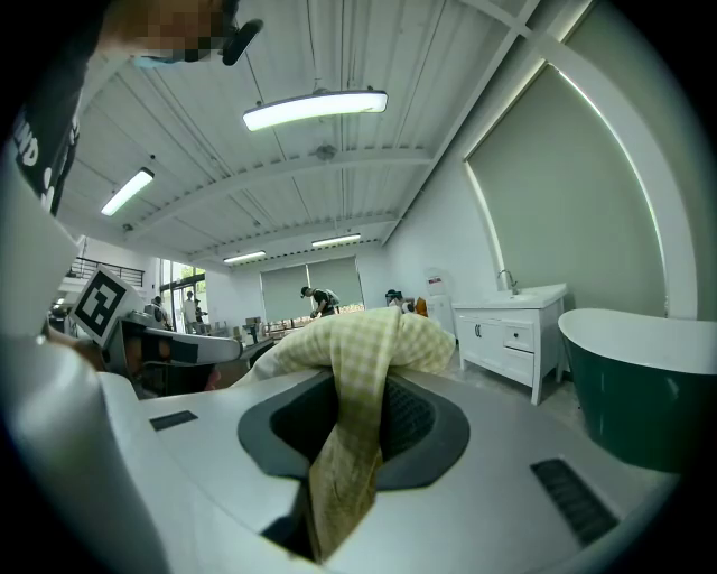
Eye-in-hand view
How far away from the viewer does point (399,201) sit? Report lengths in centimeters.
About 326.5 cm.
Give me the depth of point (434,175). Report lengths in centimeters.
About 229.7 cm.
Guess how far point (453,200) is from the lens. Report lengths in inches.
About 80.2 in.
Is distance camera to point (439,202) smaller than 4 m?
Yes.
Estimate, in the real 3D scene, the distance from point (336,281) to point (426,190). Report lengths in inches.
About 129.0 in.
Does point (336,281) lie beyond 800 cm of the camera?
No.
